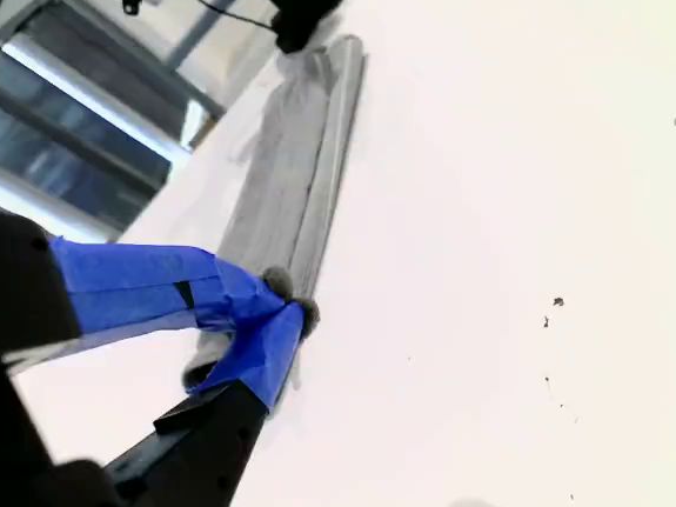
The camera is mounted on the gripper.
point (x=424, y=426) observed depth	21 cm
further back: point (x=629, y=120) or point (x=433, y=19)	point (x=433, y=19)
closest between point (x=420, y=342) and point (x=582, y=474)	point (x=582, y=474)
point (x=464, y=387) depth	21 cm
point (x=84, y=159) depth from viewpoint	244 cm
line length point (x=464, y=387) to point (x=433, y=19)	28 cm
